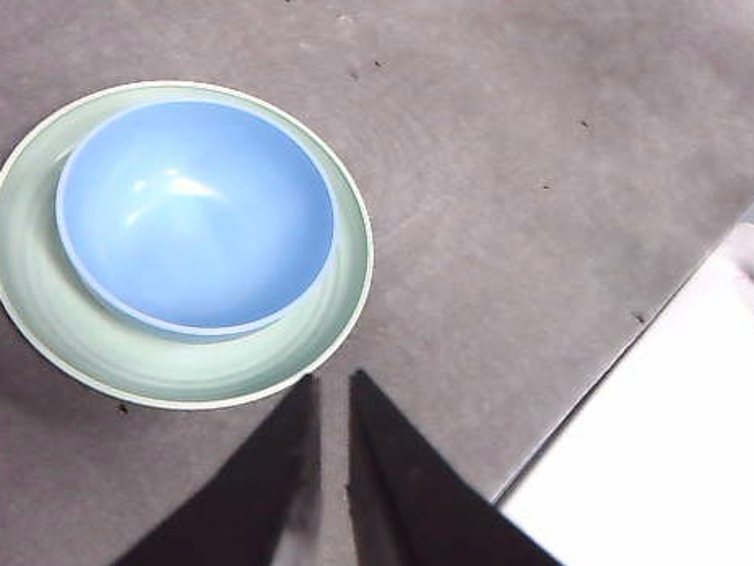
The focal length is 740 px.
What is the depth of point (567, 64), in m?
0.598
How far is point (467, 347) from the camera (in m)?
0.431
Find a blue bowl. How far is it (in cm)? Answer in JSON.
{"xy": [195, 212], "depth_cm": 41.8}
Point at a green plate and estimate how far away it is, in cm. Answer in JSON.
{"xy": [137, 363], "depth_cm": 35.8}
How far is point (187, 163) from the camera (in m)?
0.421
